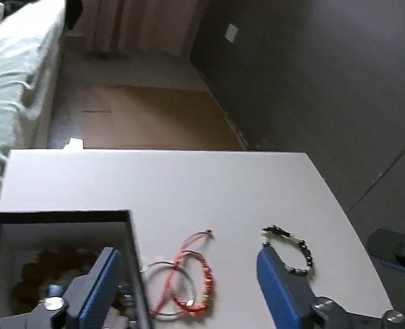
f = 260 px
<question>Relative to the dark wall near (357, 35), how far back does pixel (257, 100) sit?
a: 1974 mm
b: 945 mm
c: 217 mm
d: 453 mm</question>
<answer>d</answer>
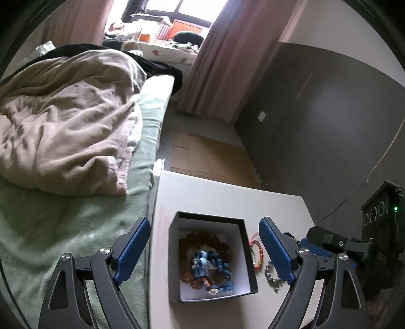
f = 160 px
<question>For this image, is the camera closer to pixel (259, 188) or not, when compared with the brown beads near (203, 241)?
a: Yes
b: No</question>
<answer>b</answer>
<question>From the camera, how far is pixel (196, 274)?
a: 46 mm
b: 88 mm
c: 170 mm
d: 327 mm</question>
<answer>c</answer>
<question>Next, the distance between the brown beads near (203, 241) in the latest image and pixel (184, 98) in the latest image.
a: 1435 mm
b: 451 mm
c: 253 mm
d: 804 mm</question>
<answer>a</answer>
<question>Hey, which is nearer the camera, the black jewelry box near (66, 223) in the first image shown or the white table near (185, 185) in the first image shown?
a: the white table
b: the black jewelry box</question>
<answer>b</answer>
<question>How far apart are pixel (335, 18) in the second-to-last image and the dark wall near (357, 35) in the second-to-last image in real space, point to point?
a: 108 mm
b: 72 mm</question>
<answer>a</answer>
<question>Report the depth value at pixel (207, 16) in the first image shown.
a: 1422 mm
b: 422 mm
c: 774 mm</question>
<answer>a</answer>
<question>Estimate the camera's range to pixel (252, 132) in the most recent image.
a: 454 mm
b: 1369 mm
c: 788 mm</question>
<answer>b</answer>
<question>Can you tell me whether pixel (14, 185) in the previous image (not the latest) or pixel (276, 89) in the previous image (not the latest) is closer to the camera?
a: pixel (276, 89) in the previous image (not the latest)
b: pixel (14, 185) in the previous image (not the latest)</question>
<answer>b</answer>
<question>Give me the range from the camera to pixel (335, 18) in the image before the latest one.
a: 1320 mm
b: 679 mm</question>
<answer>b</answer>
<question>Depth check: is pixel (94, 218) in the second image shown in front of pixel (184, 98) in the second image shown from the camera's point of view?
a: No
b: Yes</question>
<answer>b</answer>
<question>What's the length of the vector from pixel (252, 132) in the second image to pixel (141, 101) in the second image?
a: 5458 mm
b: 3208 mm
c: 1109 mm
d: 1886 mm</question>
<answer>c</answer>
